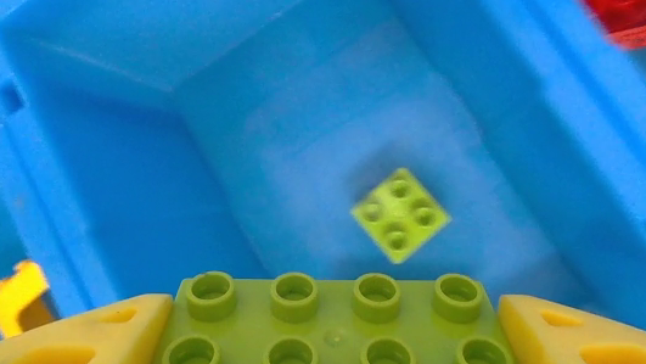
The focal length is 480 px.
With two side-by-side cameras at this spot, which would have the smaller pixel offset between views: the lime green two-by-four studded brick at (336, 339) or the small square lime brick at (399, 213)? Format: JSON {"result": "the small square lime brick"}
If the lime green two-by-four studded brick at (336, 339) were put where the small square lime brick at (399, 213) is and the small square lime brick at (399, 213) where the lime green two-by-four studded brick at (336, 339) is, would the small square lime brick at (399, 213) be moving toward the camera? Format: JSON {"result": "yes"}
